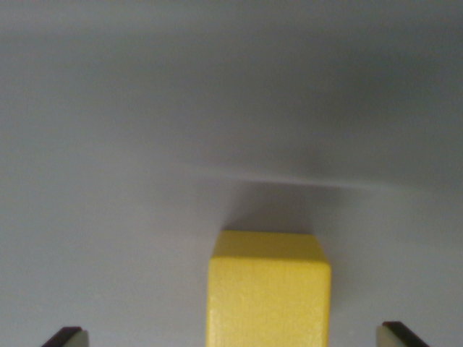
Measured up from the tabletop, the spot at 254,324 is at 4.3 centimetres.
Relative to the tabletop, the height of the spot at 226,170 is 0.0 centimetres.
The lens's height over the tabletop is 19.5 centimetres.
